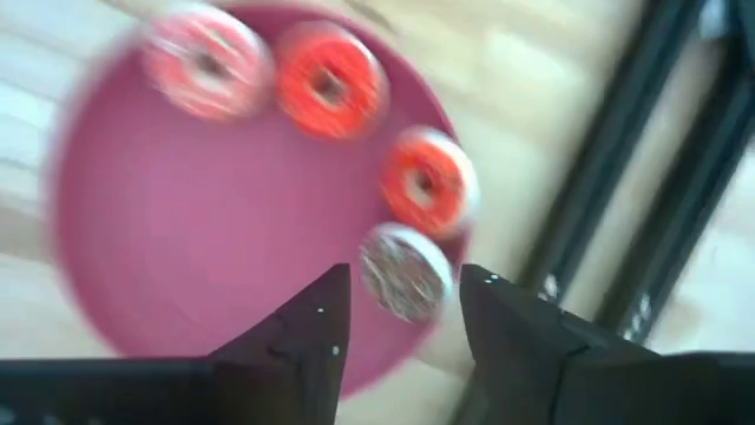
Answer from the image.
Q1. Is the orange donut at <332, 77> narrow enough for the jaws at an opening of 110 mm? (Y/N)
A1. Y

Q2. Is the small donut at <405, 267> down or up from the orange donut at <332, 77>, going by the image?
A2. down

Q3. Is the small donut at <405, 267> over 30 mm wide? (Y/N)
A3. Y

